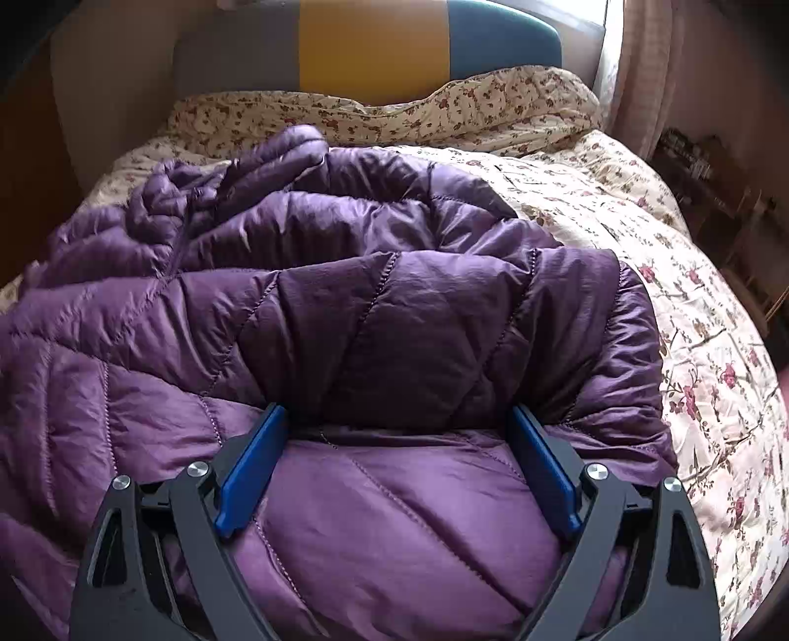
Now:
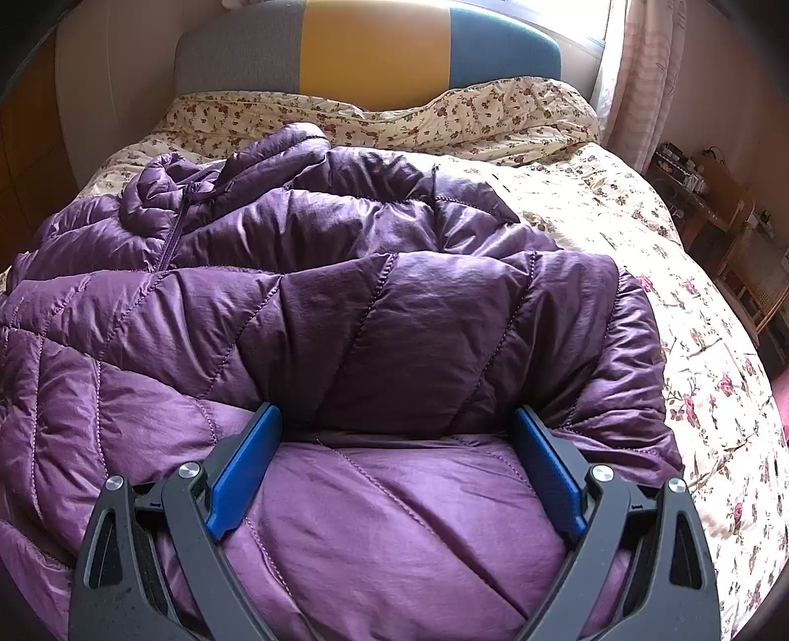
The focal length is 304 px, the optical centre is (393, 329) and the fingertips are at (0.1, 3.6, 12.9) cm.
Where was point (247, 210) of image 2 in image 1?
[249, 214]
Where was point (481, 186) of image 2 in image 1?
[476, 182]
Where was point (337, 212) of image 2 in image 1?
[335, 212]
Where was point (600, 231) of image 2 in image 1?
[602, 222]
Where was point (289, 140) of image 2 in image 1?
[287, 144]
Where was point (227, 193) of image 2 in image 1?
[229, 199]
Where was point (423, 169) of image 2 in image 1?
[419, 168]
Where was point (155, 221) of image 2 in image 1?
[161, 229]
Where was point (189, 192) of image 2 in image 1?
[193, 199]
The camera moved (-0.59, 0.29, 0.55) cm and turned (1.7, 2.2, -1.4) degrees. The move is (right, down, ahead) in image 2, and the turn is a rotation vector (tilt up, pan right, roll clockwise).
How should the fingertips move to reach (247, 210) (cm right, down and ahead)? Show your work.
Match in image 1: (249, 214)
Lens distortion: too large to triangulate
Estimated depth ≈ 14.2 cm
Right of the camera ≈ -7.9 cm
Down from the camera ≈ -6.4 cm
From the fingertips = (right, down, depth) - fingertips = (-7.9, -6.4, 14.2) - (0.1, 3.6, 12.9) = (-8.0, -10.0, 1.3) cm
Between the fingers? no
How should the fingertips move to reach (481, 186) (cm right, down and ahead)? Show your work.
Match in image 1: (476, 182)
Lens distortion: large, but it mostly cancels out here
Without the rotation = (476, 182) rotated by (-1.7, -2.2, 1.4) degrees = (466, 196)
Parallax in x = 466 - 481 = -15 px
Pixels from centre = 466 - 393 = 73 px
Depth = (focal length × move right - pixels from centre × move ahead) / parallax = (304 × (-0.59) - 73 × 0.55) / (-15) = (-179.36 - 40.15) / (-15) = -219.51 / (-15) = 14.6 cm
Right of the camera ≈ 4.7 cm
Down from the camera ≈ -7.8 cm
From the fingertips = (right, down, depth) - fingertips = (4.7, -7.8, 14.6) - (0.1, 3.6, 12.9) = (4.6, -11.4, 1.7) cm
Between the fingers? no
